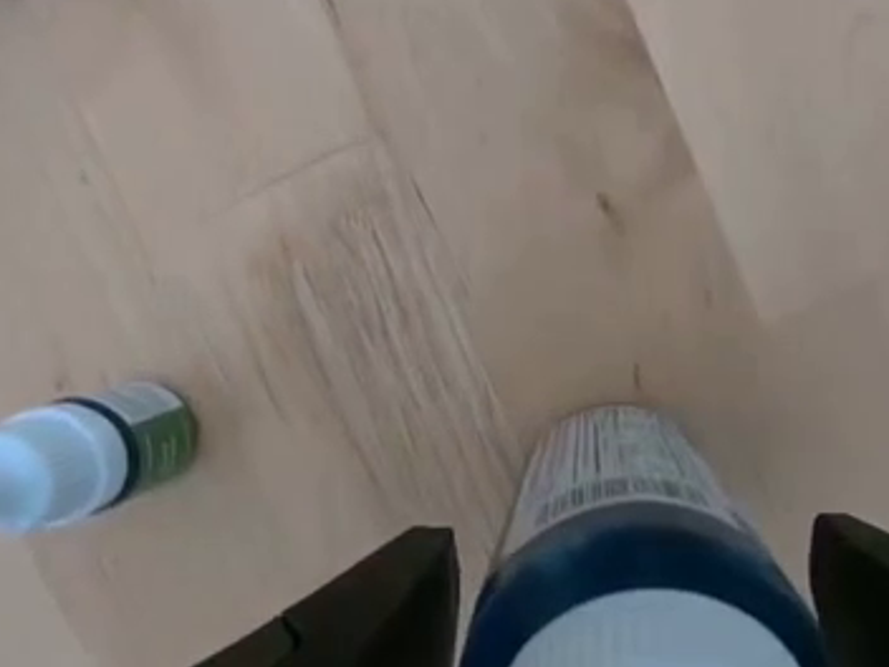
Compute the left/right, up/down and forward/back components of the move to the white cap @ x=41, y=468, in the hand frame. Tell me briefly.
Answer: Travel 8.3 centimetres left, 0.7 centimetres up and 0.8 centimetres forward.
